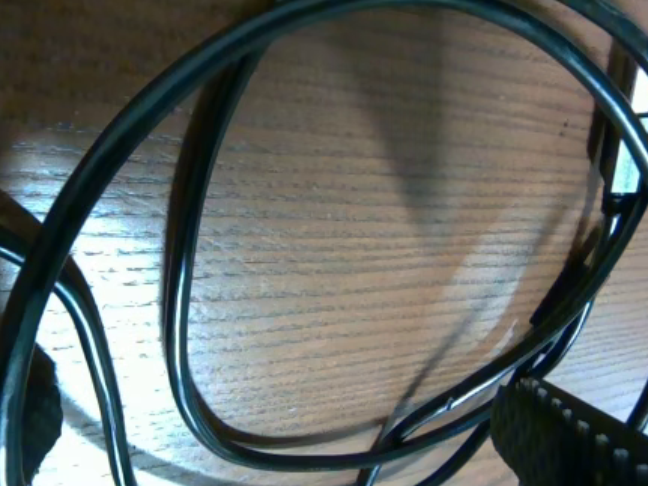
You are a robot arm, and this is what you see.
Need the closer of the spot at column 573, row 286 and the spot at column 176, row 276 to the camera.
spot at column 176, row 276
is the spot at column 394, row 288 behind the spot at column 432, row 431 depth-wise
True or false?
false
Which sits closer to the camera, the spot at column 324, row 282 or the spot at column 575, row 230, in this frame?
spot at column 324, row 282
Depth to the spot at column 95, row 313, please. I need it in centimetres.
8.9
